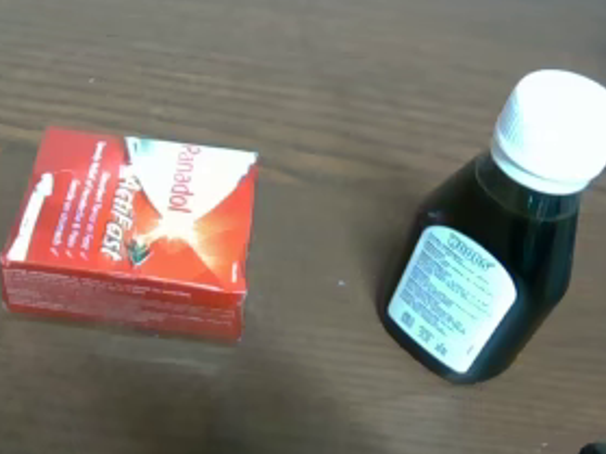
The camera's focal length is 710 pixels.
Question: What's the depth of pixel 344,31 in this frame?
A) 637 millimeters B) 1534 millimeters C) 410 millimeters D) 988 millimeters
Answer: C

Question: Tell me the distance from the camera to pixel 168,118.
A) 334 millimeters B) 634 millimeters
Answer: A

Question: Now determine: pixel 318,98 or pixel 38,437, which is farther from the camera?
A) pixel 38,437 B) pixel 318,98
Answer: B

Question: How far does the camera sit from pixel 20,38?
A) 357 millimeters B) 719 millimeters
Answer: A

Question: Check: pixel 120,296 nearer than 300 millimeters to camera?
A) No B) Yes
Answer: B

Question: What's the camera depth reading for pixel 463,198?
A) 369 millimeters B) 222 millimeters
Answer: B

Question: Please give distance of pixel 120,296 from pixel 318,98.
A) 169 millimeters B) 272 millimeters
Answer: A

